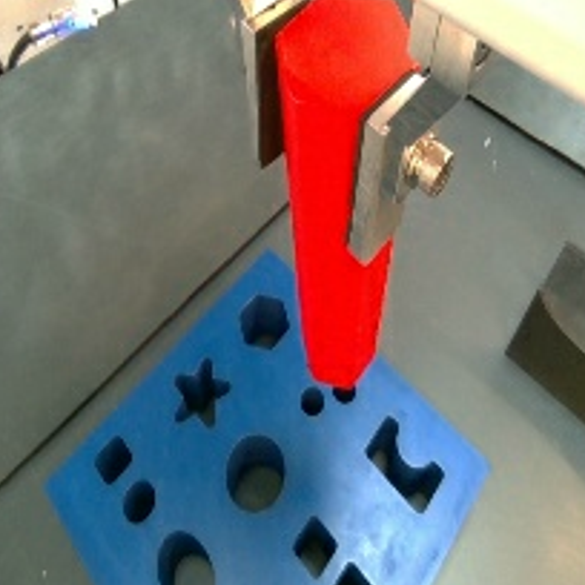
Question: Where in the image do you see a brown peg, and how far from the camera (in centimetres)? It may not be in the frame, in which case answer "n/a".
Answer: n/a

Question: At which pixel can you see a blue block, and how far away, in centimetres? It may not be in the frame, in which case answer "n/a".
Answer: 273,471, 36.1 cm

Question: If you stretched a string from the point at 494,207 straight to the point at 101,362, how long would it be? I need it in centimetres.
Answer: 42.5 cm

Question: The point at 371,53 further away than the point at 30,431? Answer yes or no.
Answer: no

